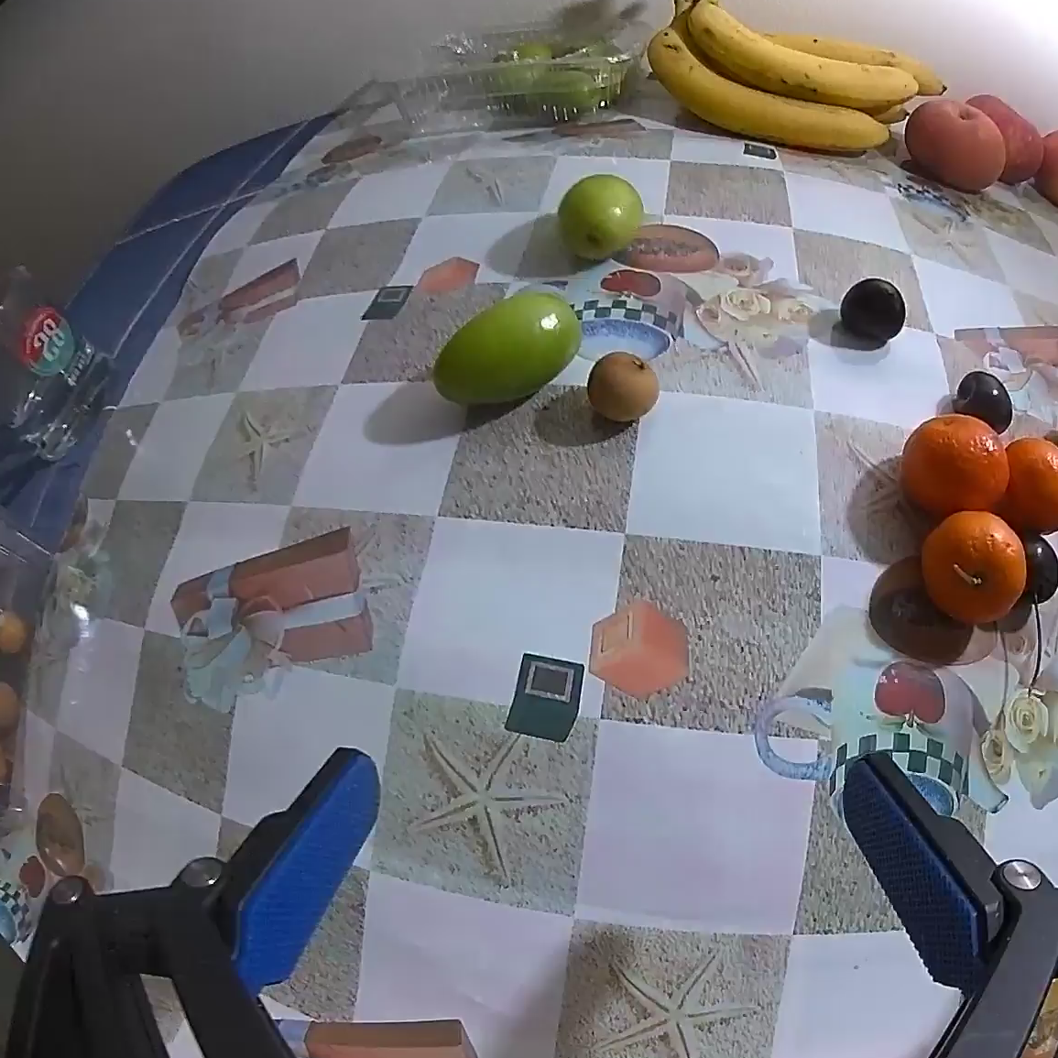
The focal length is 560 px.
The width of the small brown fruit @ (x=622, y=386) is 25 millimeters.
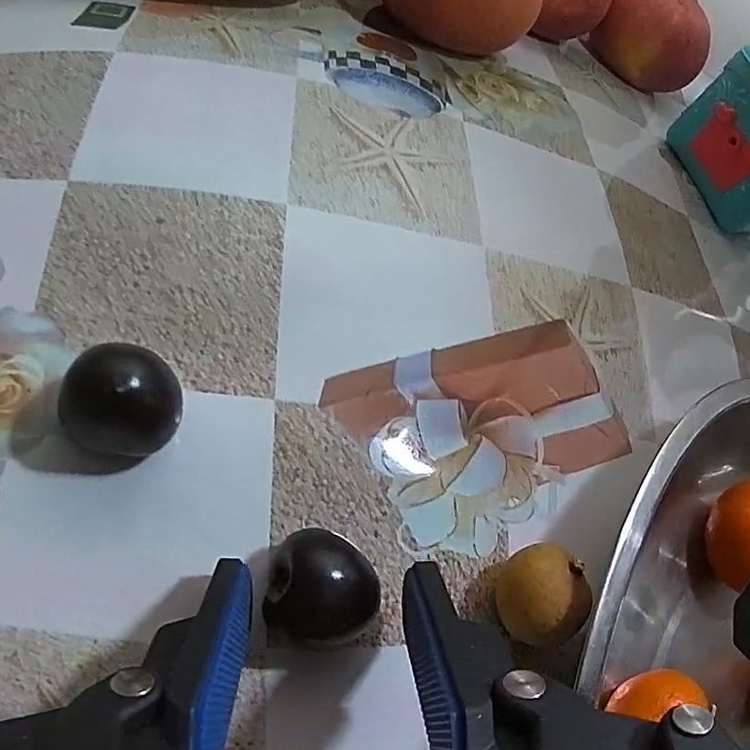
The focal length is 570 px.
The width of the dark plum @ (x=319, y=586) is 25 millimeters.
